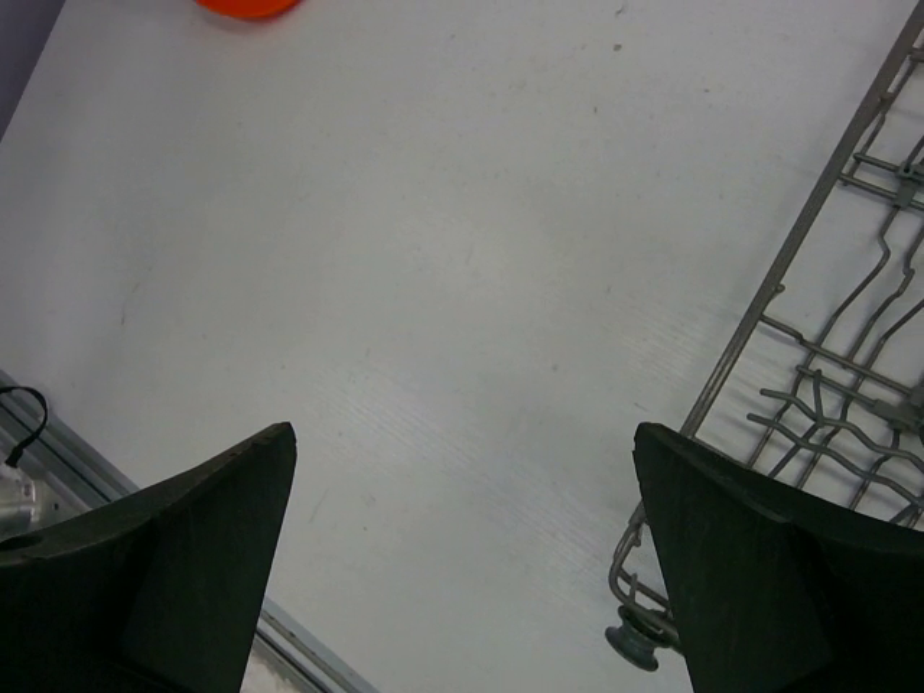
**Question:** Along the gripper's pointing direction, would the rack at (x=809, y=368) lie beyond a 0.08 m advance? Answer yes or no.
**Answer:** Yes.

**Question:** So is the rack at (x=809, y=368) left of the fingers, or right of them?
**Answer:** Relative to the gripper, the rack at (x=809, y=368) is on the right.

